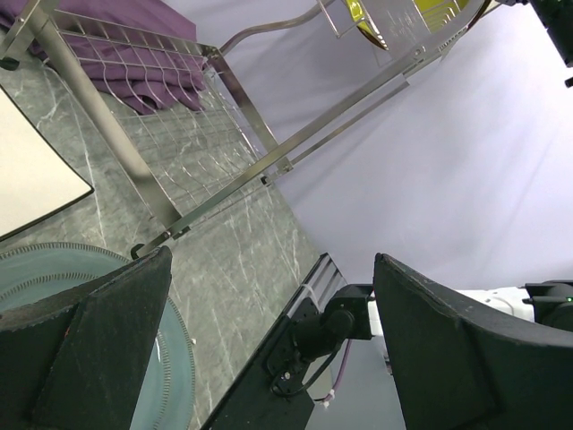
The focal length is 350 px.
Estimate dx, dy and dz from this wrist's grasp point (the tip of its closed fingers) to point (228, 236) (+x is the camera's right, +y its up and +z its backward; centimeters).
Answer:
(-8.5, -1.2, -41.5)

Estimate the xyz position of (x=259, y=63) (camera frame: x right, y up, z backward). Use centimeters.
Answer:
(-5.5, 32.8, -74.2)

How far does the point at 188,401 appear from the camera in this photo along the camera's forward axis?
0.334 m

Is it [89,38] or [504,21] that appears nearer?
[89,38]

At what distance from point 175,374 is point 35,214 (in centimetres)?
19.9

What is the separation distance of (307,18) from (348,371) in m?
0.660

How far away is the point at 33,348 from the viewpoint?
2.74 inches

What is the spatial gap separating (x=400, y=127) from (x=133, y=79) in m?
0.486

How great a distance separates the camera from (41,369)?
0.072 m

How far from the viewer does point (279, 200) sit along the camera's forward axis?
76.5 cm

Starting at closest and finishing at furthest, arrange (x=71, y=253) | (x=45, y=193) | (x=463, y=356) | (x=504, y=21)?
(x=463, y=356) → (x=71, y=253) → (x=45, y=193) → (x=504, y=21)

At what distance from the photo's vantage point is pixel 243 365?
461mm

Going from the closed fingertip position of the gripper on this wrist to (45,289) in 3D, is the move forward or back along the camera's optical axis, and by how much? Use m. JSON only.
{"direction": "forward", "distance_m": 0.140}

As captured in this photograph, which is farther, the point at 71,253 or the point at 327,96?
the point at 327,96

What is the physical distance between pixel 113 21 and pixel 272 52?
1.026 feet

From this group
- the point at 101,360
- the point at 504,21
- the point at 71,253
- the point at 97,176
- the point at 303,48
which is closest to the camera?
the point at 101,360

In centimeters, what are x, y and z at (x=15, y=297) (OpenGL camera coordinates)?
(-20.9, -6.2, -26.9)

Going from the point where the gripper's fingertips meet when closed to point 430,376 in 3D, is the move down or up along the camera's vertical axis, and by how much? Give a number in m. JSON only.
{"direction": "down", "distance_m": 0.023}

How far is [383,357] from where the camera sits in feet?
2.658

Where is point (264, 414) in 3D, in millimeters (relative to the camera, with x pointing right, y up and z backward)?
(-27, -253, -447)

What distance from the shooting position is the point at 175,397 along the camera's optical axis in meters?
0.330

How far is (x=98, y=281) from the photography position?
0.349 feet

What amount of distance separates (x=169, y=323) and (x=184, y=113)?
39.9 cm

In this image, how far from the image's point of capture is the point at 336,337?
1.635 feet

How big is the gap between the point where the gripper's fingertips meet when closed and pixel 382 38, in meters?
0.209

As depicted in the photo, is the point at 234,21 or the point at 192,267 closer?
the point at 192,267

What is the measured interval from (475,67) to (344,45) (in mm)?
243
